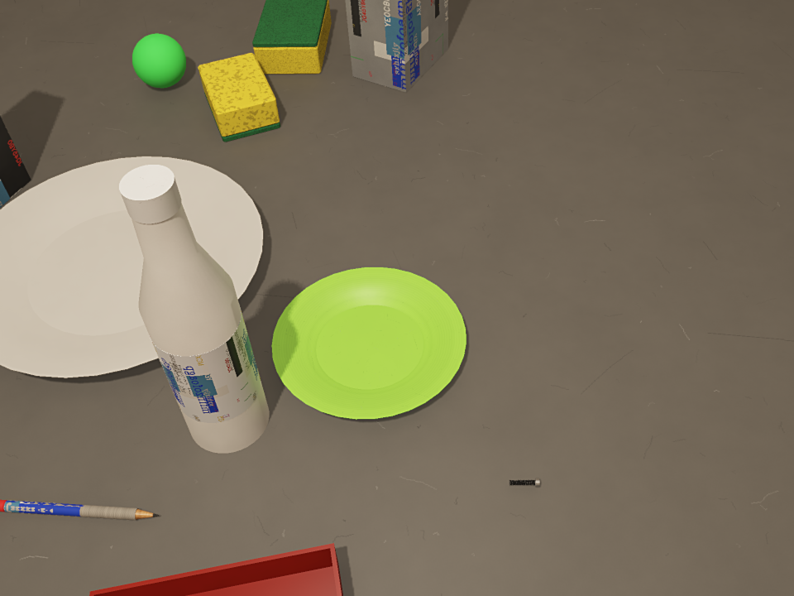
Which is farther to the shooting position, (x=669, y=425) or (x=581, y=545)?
(x=669, y=425)

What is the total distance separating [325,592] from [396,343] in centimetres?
20.5

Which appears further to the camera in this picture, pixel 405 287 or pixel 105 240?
pixel 105 240

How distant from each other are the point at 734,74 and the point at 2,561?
32.26 inches

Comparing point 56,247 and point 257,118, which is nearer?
point 56,247

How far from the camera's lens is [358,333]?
0.673 meters

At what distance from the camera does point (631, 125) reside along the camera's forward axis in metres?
0.842

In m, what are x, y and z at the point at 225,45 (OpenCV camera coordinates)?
(-0.201, -0.296, 0.978)

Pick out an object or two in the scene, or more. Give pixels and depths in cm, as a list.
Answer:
- ball (159,60): 88.3 cm
- plate (369,343): 66.5 cm

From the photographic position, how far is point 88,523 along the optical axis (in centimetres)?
57.6

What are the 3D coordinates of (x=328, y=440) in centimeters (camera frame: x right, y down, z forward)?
(-5.0, 10.4, 61.1)

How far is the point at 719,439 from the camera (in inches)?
23.51

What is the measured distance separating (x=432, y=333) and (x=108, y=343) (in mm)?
261

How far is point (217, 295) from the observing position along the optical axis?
0.509 meters

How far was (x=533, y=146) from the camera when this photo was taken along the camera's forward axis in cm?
82.6

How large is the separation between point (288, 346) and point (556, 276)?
23.3 centimetres

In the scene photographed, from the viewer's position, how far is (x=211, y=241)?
748 millimetres

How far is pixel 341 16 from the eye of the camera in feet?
3.312
